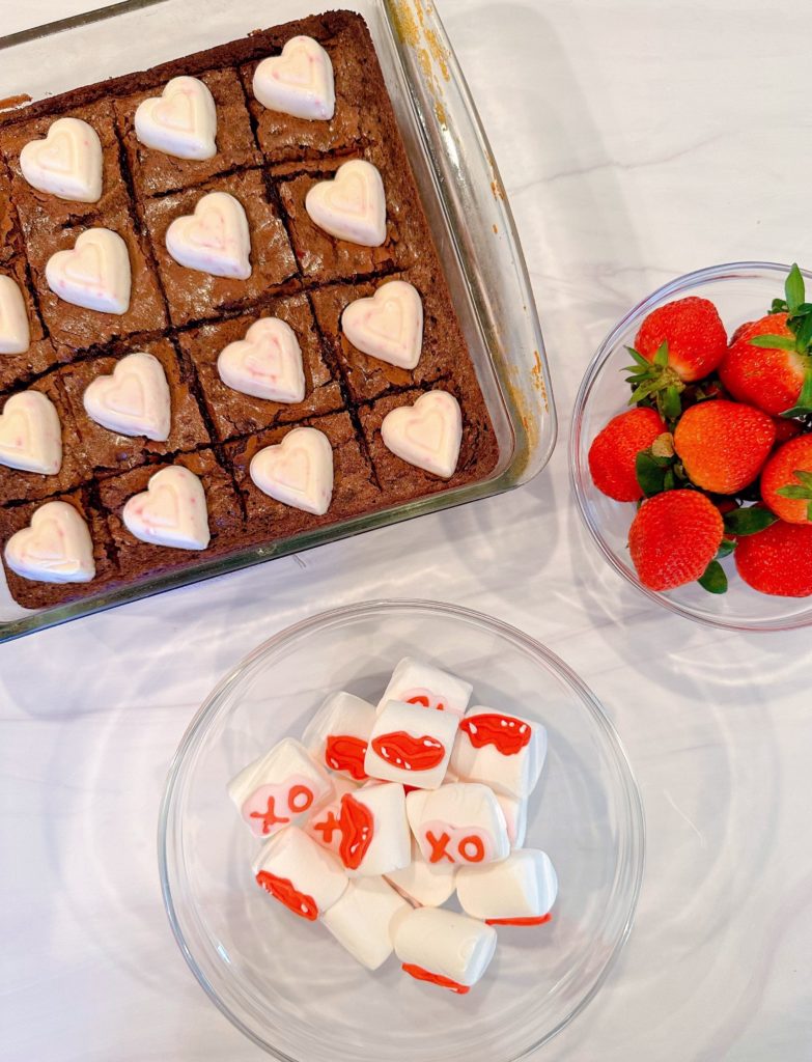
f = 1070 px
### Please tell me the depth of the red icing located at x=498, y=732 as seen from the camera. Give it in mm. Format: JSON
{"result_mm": 436}

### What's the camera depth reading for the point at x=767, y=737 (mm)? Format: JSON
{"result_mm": 469}

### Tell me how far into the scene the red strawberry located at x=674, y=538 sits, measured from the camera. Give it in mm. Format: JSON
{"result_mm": 387}

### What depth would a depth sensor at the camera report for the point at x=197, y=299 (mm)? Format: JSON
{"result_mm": 418}

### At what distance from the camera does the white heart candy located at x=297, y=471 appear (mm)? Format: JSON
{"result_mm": 409}

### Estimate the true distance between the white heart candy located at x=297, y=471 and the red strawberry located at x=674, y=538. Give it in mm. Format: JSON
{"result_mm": 144}

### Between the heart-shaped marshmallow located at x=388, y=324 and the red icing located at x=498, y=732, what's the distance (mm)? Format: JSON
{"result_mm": 170}

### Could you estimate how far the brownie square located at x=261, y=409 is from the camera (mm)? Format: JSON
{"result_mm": 418}

